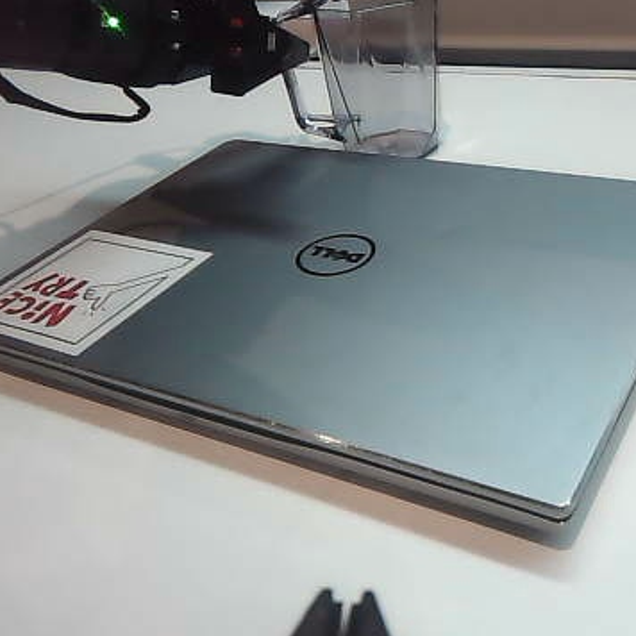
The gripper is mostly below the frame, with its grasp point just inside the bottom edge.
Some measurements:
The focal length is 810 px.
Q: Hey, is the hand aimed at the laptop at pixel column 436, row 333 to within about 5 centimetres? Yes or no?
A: no
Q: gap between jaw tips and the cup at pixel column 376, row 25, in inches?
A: 17.2 inches
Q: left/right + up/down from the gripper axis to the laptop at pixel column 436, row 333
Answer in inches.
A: right 0.4 inches, down 4.2 inches
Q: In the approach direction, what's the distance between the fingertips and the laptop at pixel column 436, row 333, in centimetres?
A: 22.3 centimetres
